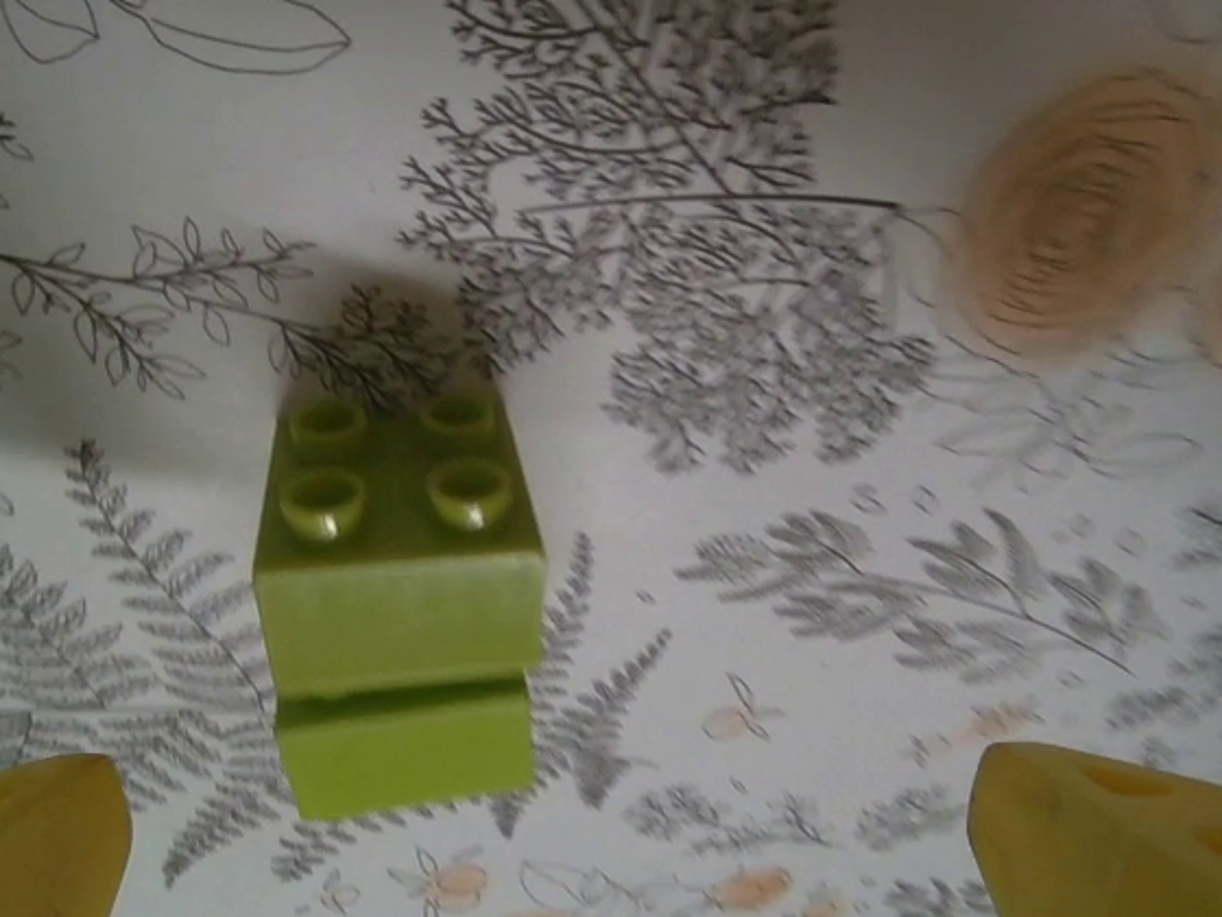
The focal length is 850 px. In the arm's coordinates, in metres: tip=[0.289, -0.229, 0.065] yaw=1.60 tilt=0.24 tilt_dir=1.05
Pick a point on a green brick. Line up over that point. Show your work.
Green brick: at (372, 752)
Where the gripper would land: (523, 693)
Offset right in the picture ≈ -0.019 m
Offset up in the picture ≈ -0.006 m
Picture right, in the arm's axes = (cos(yaw), sin(yaw)) = (cos(1.60), sin(1.60)) = (-0.029, 1.000)
Picture up, in the arm's axes = (-sin(yaw), cos(yaw)) = (-1.000, -0.029)
Move = offset right * picture right + offset up * picture up = -0.019 * (-0.029, 1.000) + (-0.006) * (-1.000, -0.029) = (0.007, -0.019) m
New position = tip + move = (0.289, -0.229) + (0.007, -0.019) = (0.296, -0.248) m
Length of the move = sqrt(0.007^2 + (-0.019)^2) = 0.02025 m
Lined up before moving (within 0.02 m)? 0.02025 >= 0.02, so no
